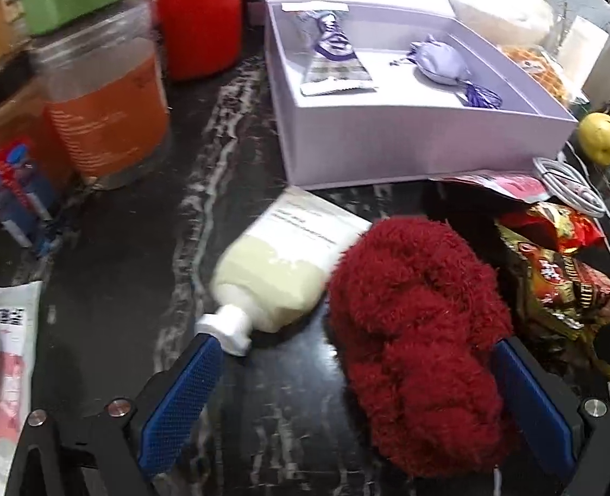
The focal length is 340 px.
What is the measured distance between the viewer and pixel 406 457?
98 mm

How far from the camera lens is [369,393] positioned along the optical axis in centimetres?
11.2

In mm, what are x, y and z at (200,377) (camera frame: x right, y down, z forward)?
(-35, 41, 99)

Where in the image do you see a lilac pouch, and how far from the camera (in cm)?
(436, 60), 27.2 cm

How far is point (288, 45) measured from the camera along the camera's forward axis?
30.4 cm

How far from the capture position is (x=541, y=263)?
127 millimetres

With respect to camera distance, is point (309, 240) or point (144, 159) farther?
point (144, 159)

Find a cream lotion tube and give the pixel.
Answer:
(279, 264)

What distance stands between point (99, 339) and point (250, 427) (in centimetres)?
8.8

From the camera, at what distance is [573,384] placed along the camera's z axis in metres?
0.128

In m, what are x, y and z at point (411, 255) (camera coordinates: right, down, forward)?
(0.039, 0.003, 0.117)

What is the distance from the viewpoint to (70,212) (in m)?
0.187

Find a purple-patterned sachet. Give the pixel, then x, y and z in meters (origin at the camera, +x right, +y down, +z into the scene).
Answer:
[333, 57], at (0.020, -0.163, 0.253)

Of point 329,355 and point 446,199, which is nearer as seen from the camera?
point 329,355

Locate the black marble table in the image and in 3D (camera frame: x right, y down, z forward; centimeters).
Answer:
(268, 443), at (-1.8, 8.1, 12.2)

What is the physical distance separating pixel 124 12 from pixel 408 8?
30.5 cm

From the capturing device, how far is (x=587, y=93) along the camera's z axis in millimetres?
1435

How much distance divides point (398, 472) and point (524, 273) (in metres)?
0.107

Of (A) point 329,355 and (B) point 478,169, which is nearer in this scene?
(A) point 329,355

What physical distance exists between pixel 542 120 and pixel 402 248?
166 millimetres

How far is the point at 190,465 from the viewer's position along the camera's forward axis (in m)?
0.114
